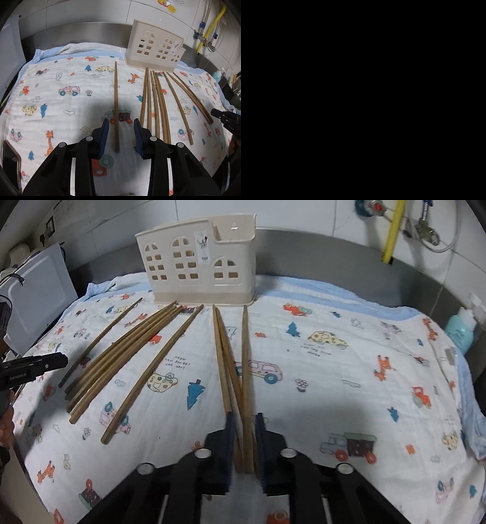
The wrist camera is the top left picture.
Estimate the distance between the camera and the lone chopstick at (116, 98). 18.7 cm.
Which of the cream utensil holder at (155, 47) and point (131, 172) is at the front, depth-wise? Point (131, 172).
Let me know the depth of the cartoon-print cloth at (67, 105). 15.5 cm.
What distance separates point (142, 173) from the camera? 10.4 cm.
